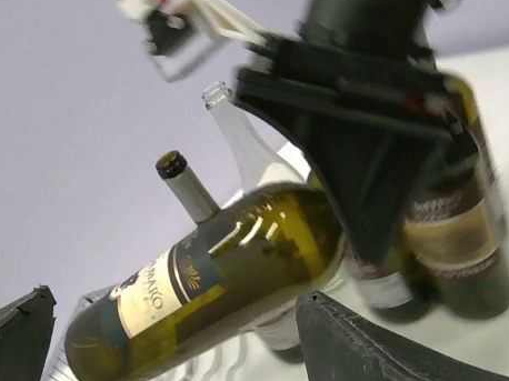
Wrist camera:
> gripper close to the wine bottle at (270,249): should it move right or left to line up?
right
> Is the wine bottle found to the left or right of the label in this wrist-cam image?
right
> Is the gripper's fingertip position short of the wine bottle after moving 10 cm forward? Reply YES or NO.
NO.
